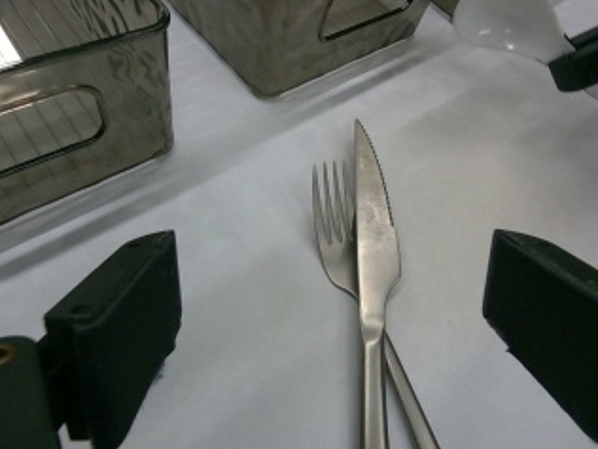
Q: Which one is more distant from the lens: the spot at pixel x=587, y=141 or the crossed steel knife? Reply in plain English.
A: The spot at pixel x=587, y=141 lies farther out.
